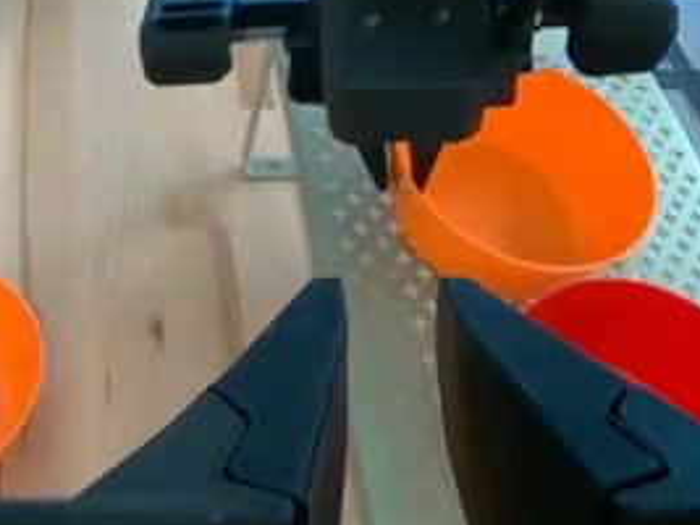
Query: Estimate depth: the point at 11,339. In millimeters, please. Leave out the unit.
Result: 433
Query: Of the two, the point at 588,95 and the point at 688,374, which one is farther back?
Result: point at 588,95
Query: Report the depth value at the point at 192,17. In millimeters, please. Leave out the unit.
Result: 297
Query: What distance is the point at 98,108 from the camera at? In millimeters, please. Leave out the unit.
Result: 556
